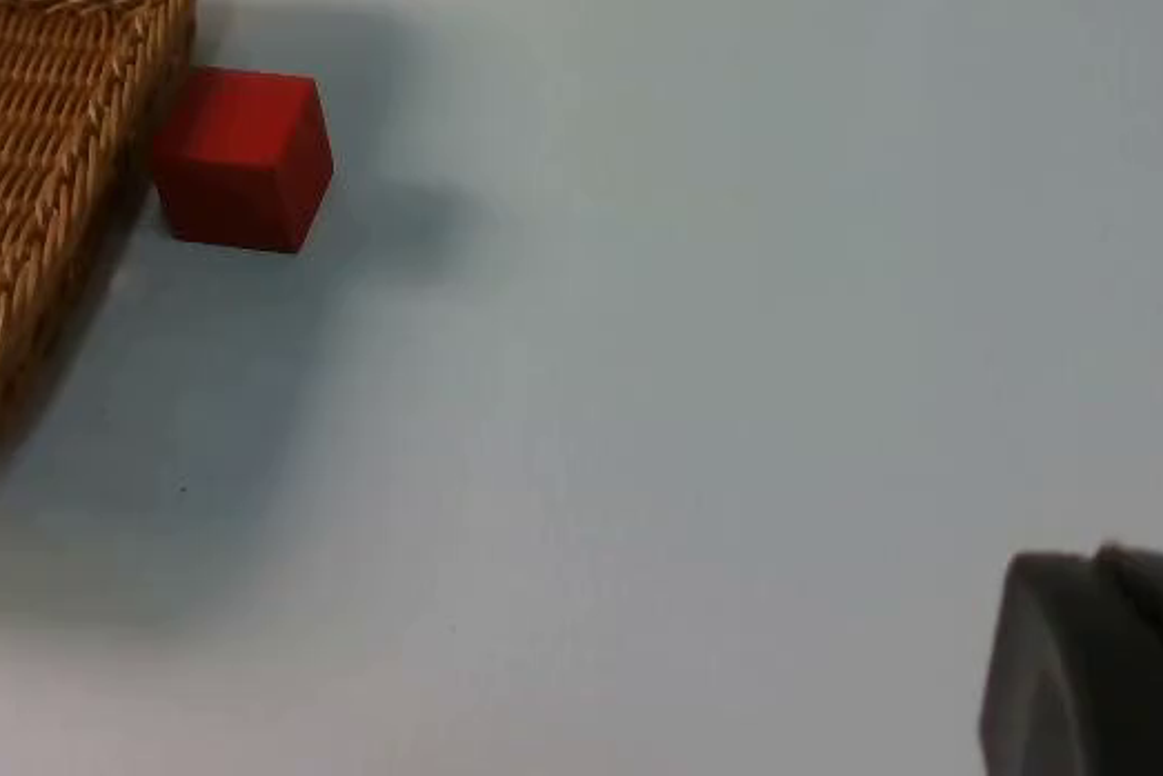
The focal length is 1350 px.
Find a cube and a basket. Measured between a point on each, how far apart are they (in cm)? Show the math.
Cube: at (243, 158), depth ≈ 48.8 cm
Basket: at (1, 110), depth ≈ 56.8 cm
Difference across the image ≈ 12.3 cm
Depth difference = 56.8 - 48.8 = 8.0 cm
Distance = √(difference across the image² + depth difference²) = √(12.3² + 8.0²) = 14.7 cm
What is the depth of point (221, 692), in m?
0.41
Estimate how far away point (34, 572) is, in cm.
43.6
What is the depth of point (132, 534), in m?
0.44
